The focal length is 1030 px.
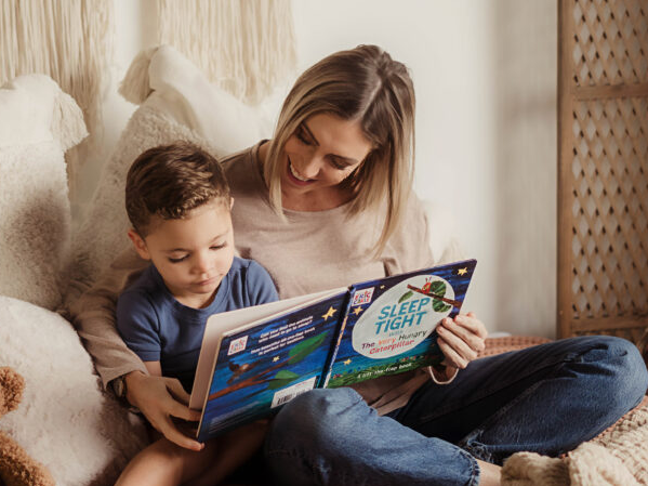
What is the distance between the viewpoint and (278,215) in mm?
1742

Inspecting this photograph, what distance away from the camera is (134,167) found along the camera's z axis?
1.54 meters

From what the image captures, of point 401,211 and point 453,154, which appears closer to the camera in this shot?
point 401,211

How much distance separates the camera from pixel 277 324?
1.34m

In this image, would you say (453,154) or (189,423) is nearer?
(189,423)

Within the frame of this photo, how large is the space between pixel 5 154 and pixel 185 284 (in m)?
0.42

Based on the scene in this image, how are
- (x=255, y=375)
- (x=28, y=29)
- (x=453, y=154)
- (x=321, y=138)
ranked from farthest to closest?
(x=453, y=154), (x=28, y=29), (x=321, y=138), (x=255, y=375)

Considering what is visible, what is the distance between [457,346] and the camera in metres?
1.60

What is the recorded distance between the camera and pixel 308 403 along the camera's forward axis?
1.44m

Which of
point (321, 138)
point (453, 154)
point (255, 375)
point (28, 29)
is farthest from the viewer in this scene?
point (453, 154)

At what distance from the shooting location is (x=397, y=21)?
238cm

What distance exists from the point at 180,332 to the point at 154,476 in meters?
0.24

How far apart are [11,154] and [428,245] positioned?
30.5 inches

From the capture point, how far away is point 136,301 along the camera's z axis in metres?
1.55

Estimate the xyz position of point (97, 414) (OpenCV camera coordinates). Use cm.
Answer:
(-33, 25, 149)

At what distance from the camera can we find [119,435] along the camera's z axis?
150 centimetres

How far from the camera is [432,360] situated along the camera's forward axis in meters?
1.64

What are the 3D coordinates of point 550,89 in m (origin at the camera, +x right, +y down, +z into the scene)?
(0.56, -0.38, 2.62)

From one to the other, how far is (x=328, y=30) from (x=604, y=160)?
817mm

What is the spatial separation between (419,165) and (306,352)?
44.1 inches

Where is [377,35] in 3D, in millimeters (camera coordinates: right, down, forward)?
(120, -474, 2360)

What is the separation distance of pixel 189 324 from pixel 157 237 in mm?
155

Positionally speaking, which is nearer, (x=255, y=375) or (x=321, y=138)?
(x=255, y=375)
